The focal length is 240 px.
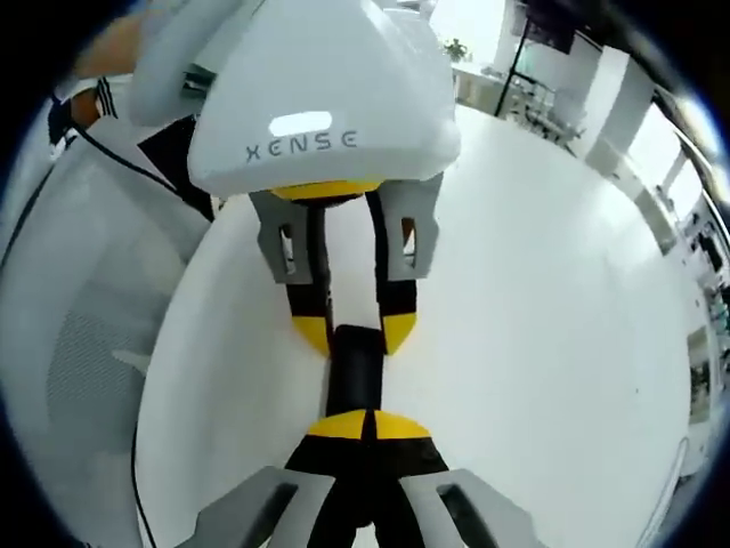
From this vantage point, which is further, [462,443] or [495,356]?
[495,356]

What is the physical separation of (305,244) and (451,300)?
0.14 metres

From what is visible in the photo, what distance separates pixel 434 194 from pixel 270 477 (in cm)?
12.3

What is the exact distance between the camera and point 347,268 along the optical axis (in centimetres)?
21.4

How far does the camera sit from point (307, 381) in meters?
0.17

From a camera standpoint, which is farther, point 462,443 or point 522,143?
point 522,143

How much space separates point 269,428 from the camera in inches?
5.92

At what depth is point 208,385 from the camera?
0.524ft

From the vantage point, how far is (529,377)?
0.17 meters

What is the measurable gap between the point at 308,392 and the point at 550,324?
0.785 ft

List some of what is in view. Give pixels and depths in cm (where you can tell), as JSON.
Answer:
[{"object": "chair", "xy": [79, 344]}, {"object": "remote", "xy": [355, 371], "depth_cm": 15.6}]

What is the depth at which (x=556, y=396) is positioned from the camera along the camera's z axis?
16.2 centimetres

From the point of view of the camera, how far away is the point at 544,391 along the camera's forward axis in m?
0.17

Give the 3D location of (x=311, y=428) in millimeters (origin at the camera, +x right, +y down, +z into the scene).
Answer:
(-22, 53, 82)

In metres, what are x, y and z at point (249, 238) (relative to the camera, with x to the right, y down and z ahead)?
(-0.124, -0.058, 0.228)

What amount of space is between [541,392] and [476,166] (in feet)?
1.06

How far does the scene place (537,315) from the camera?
7.88 inches
